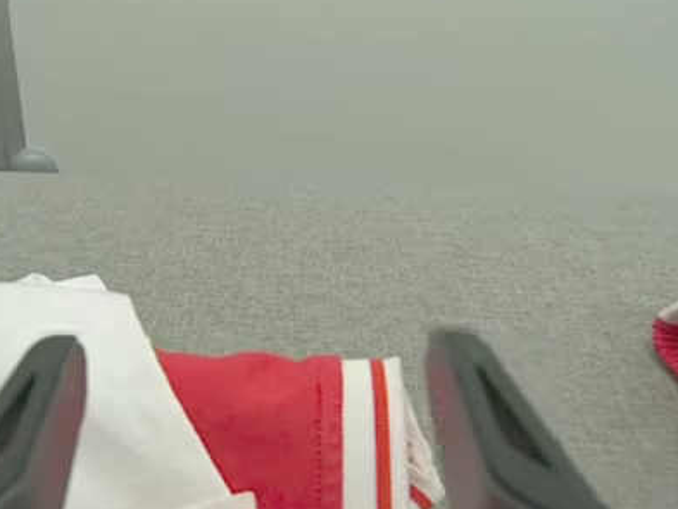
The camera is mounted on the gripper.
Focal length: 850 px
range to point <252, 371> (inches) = 8.5
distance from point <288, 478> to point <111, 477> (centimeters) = 4.1
